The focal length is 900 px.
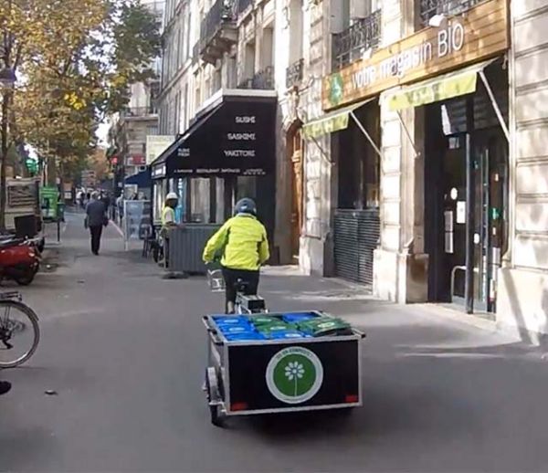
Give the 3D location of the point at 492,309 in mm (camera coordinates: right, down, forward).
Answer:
(3020, 1003, 12430)

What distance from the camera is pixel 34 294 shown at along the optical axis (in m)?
15.9

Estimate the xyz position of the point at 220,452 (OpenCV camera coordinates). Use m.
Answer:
(-0.36, 1.47, 6.11)

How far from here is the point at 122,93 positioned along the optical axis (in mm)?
32625

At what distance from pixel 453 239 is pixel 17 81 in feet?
45.7

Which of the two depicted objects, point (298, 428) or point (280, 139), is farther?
point (280, 139)

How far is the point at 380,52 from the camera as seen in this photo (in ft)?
49.0

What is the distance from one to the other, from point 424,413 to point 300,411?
1.16 m

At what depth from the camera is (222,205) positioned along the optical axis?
1123 inches

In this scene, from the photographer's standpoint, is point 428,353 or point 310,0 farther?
point 310,0

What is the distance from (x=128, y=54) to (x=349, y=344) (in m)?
26.5

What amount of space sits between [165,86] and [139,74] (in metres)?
13.0

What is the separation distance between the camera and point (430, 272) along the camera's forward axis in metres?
14.0

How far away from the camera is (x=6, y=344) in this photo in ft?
29.9

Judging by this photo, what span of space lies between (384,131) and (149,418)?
9107mm

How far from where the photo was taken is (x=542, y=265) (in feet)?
33.0

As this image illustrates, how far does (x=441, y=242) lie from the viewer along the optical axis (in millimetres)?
14023

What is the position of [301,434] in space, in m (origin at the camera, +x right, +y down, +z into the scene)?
(0.20, 1.43, 6.53)

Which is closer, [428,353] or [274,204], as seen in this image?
[428,353]

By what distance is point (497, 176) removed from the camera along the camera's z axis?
12367 mm

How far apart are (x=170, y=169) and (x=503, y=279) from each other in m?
12.3

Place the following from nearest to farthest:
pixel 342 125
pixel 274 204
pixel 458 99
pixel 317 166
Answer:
pixel 458 99, pixel 342 125, pixel 317 166, pixel 274 204

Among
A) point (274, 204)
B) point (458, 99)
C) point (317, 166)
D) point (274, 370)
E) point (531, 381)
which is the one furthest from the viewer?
point (274, 204)
